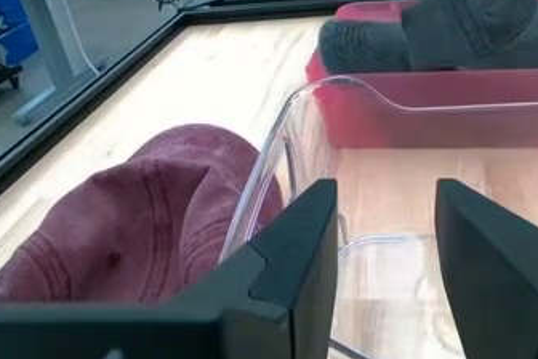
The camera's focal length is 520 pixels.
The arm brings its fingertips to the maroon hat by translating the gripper fourteen centimetres left, twelve centimetres down and sixteen centimetres forward.
